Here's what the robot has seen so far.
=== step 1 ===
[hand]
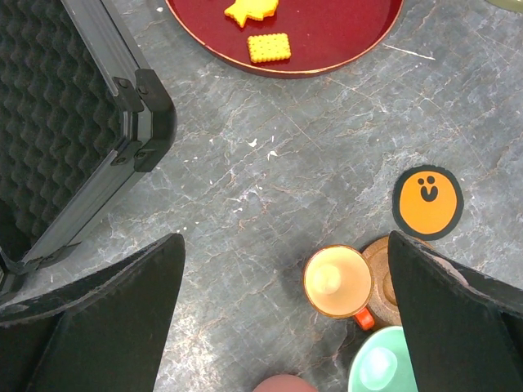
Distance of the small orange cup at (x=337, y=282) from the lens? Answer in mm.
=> 311
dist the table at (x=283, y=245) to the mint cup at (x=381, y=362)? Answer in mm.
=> 149
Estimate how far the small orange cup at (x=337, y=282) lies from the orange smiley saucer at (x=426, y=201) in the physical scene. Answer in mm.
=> 157
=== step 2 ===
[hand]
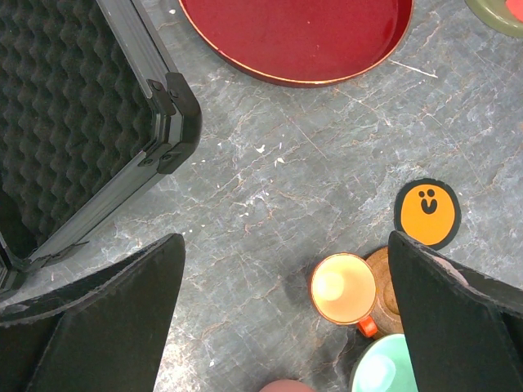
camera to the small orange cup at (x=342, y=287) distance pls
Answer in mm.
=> 319
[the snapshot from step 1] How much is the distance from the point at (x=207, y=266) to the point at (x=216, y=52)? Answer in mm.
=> 232
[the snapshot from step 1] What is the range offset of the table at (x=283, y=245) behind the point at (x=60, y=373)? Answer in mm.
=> 301
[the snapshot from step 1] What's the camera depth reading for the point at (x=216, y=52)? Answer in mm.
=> 394
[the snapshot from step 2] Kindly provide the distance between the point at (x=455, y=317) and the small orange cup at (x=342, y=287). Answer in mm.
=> 242
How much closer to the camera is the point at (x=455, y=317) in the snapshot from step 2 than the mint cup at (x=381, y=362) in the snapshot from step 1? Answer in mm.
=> 247
